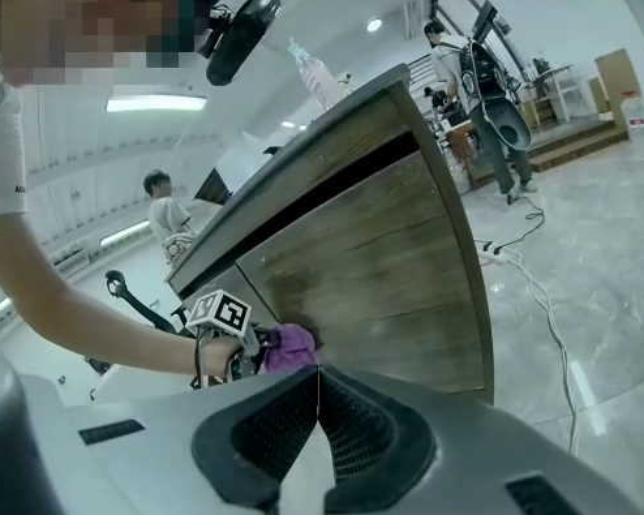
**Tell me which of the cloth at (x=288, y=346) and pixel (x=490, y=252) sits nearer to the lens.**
the cloth at (x=288, y=346)

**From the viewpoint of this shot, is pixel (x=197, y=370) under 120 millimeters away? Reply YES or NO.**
NO

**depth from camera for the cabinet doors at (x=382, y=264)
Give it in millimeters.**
about 266 millimeters

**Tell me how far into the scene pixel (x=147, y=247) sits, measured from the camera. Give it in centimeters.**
about 400.0 centimeters

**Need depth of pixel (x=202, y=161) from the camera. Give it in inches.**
about 137.2 inches

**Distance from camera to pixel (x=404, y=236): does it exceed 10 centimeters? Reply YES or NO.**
YES

